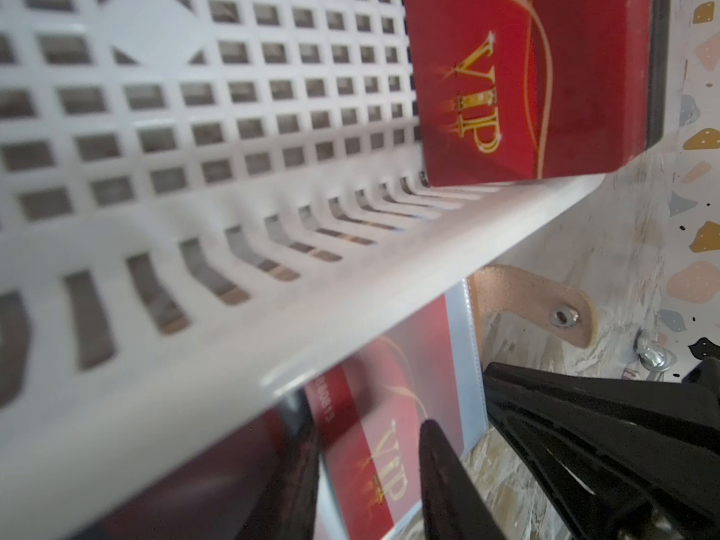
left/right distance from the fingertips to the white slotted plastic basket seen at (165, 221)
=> Left: 4.2 centimetres.
